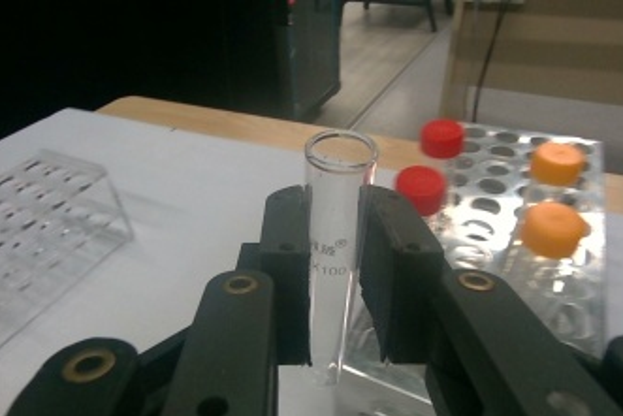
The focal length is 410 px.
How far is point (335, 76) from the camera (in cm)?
204.5
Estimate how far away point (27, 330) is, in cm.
28.7
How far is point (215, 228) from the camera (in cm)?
36.0
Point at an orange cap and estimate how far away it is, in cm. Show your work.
Position in the image: (556, 226)
Edge pixels: (544, 256), (561, 205)
Span in the image = sqrt((561 - 544)**2 + (256 - 205)**2) = 54 px
Physical span ~ 2.1 cm
Depth = focal length * physical span / span in the image = 410 * 2.1 / 54 = 15.9 cm
